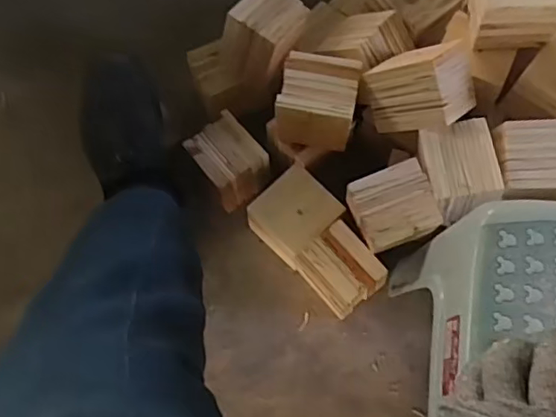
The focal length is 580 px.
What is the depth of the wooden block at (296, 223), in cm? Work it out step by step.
Edge pixels: (321, 184), (265, 243)
Physical span ≈ 11.2 cm
Span in the image = √((321 - 265)² + (243 - 184)²) = 81 px
Distance from the camera = focal length · physical span / span in the image = 580 · 11.2 / 81 = 80.2 cm
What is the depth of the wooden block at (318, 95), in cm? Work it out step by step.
Edge pixels: (324, 55), (308, 146)
Physical span ≈ 11.9 cm
Span in the image = √((324 - 308)² + (146 - 55)²) = 92 px
Distance from the camera = focal length · physical span / span in the image = 580 · 11.9 / 92 = 75.0 cm
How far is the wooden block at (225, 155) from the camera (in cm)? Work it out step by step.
Edge pixels: (204, 127), (256, 195)
Physical span ≈ 12.2 cm
Span in the image = √((256 - 204)² + (195 - 127)²) = 86 px
Distance from the camera = focal length · physical span / span in the image = 580 · 12.2 / 86 = 82.3 cm
